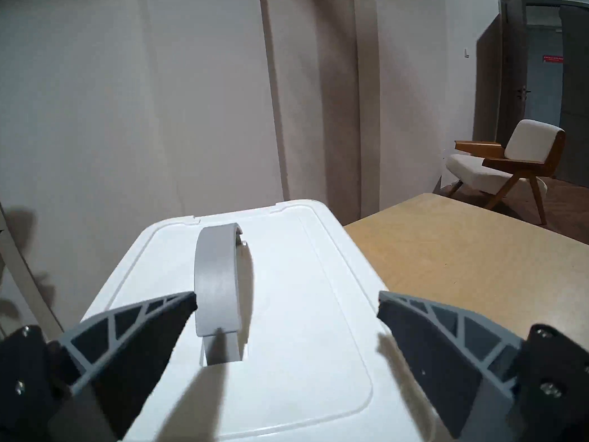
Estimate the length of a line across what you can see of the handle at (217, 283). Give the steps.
Real size ≈ 9.2 cm
Opposite edges: (216, 225), (219, 363)
Size in pixels = √((219 - 216)² + (363 - 225)²) = 138 px
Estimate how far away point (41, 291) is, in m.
1.112
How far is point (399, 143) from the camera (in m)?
1.966
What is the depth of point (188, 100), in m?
1.122
